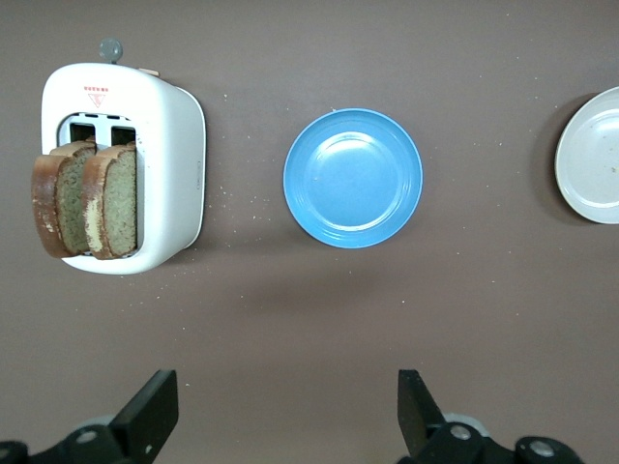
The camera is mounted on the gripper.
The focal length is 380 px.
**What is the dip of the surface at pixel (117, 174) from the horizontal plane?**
about 87°

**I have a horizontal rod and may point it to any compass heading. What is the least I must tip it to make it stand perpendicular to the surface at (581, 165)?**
about 88°

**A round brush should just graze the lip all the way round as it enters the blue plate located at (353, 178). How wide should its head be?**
about 186 millimetres

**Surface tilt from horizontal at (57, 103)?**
about 5°

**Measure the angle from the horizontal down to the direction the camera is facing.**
about 79°

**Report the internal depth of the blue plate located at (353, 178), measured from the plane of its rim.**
about 18 millimetres

